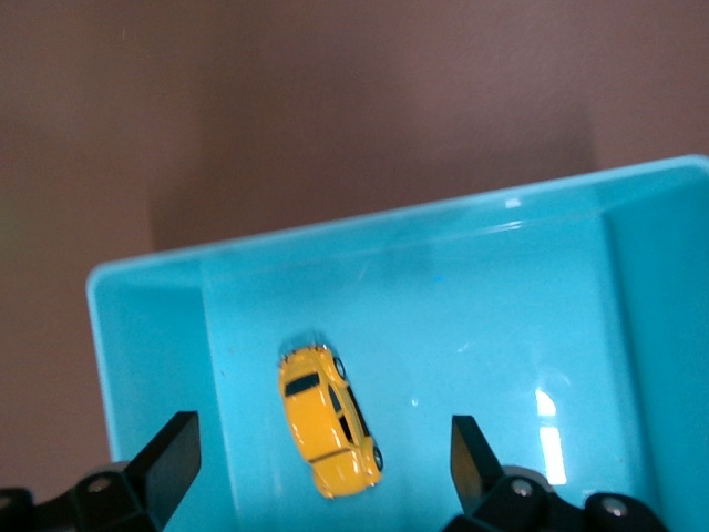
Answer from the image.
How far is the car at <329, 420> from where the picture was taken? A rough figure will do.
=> approximately 287 mm
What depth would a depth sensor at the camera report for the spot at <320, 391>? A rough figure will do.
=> approximately 288 mm
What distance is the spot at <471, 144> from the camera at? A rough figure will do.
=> approximately 293 mm
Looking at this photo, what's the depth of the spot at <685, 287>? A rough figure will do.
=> approximately 213 mm
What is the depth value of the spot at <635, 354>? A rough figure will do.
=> approximately 271 mm
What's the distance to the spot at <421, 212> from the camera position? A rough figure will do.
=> approximately 230 mm
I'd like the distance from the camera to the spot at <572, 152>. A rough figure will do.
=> approximately 280 mm
